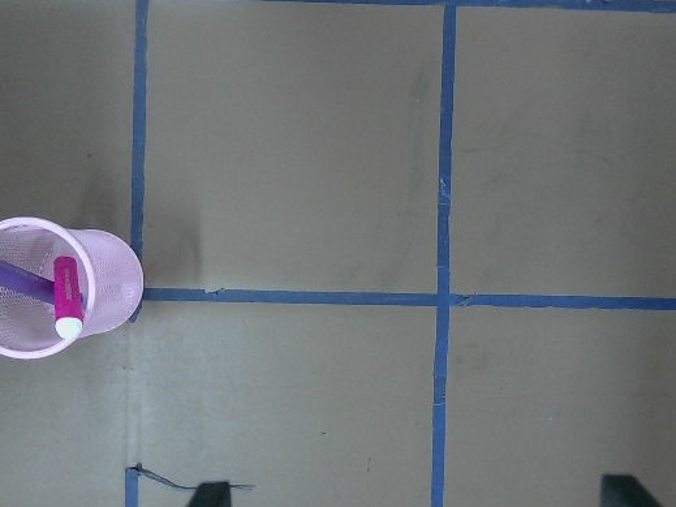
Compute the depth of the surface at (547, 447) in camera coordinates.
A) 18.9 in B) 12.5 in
A) 18.9 in
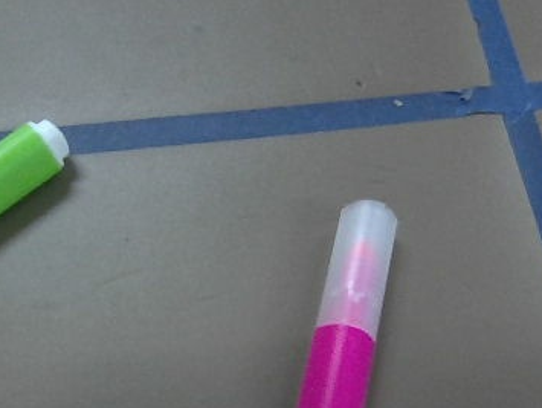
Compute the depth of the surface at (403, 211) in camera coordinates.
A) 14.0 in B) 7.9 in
B) 7.9 in
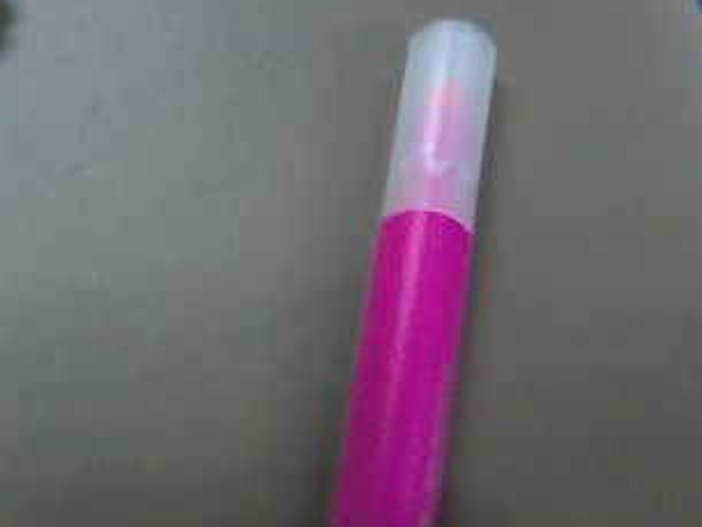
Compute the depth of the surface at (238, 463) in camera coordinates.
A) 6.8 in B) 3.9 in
A) 6.8 in
